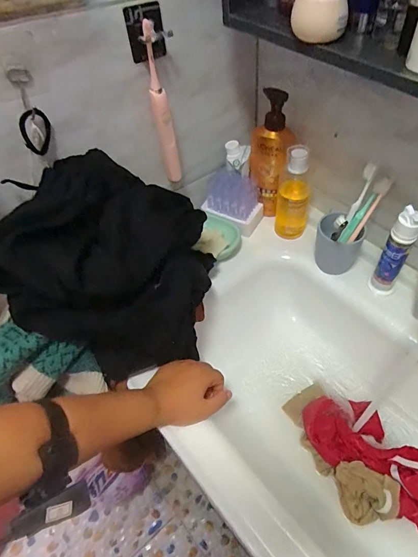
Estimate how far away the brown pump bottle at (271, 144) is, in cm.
67.0
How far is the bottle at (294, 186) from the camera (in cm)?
67.0
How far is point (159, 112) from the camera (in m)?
0.548
